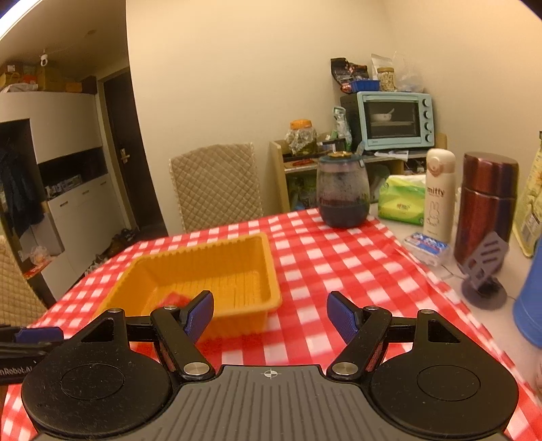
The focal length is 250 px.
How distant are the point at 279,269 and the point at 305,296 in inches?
3.87

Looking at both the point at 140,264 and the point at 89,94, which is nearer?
the point at 140,264

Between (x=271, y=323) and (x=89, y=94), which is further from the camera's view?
(x=89, y=94)

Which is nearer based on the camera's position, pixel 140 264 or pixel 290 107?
pixel 140 264

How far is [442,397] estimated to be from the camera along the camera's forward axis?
0.039m

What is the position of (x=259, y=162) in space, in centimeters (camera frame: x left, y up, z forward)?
(6.1, 41.2, 141.8)

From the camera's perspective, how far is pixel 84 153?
229.2 centimetres

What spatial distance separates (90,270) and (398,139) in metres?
2.748

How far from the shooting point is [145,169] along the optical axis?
2.890 meters

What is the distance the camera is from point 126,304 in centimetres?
36.9

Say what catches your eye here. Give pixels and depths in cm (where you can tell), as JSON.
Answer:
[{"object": "green tissue pack", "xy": [401, 200], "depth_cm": 55.3}, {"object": "dark glass jar", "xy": [342, 192]}, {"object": "white bottle", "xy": [438, 192], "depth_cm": 40.6}, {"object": "candy", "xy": [174, 299], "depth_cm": 38.3}, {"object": "brown thermos", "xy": [484, 207], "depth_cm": 30.0}, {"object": "grey phone stand", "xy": [484, 267], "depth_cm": 26.6}]

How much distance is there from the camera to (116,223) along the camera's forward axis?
2.797 meters

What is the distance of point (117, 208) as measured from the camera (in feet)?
9.373

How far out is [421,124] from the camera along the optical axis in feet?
3.544

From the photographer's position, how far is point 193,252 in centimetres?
46.4

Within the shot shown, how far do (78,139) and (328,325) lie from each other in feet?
10.067

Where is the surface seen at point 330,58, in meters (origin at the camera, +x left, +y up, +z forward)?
(-0.352, 1.039, 1.210)

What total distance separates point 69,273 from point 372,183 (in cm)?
260.9
